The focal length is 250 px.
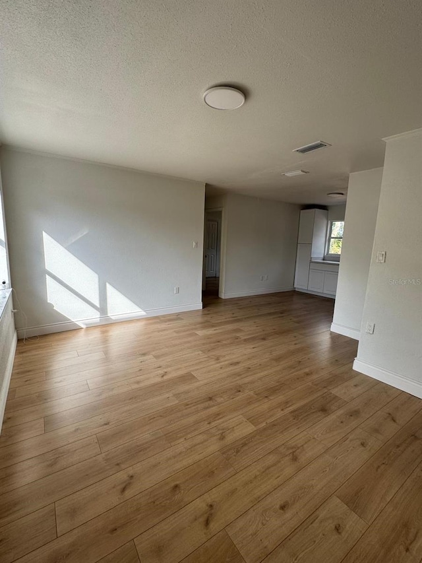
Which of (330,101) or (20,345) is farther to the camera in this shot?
(20,345)

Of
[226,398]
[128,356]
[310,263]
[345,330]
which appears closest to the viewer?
[226,398]

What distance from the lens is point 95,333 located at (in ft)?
11.7

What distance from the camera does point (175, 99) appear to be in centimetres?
184

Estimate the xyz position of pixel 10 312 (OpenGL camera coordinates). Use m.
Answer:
(-2.29, -0.36, -2.84)

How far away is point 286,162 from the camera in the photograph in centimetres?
321

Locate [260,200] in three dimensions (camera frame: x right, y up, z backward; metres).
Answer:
(1.20, 1.98, -6.05)

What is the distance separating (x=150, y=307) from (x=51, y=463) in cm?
291

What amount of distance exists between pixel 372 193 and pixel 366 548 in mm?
3664

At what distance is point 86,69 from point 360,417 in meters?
3.15

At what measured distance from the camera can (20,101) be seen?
1.92 m

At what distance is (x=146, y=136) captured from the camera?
2525mm

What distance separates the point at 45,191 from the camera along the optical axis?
3236 mm

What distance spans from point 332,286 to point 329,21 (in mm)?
5641

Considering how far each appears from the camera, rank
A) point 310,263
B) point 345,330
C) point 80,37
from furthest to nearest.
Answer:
point 310,263
point 345,330
point 80,37

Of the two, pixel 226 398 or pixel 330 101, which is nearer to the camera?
pixel 330 101

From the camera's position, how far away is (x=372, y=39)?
1.25 meters

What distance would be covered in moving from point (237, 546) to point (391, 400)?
1882 millimetres

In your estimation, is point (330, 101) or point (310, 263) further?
point (310, 263)

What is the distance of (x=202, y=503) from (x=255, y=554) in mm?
317

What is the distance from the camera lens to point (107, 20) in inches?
47.1

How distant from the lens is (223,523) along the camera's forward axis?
1208 millimetres

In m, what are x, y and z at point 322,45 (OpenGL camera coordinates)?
(0.59, 1.24, -1.30)
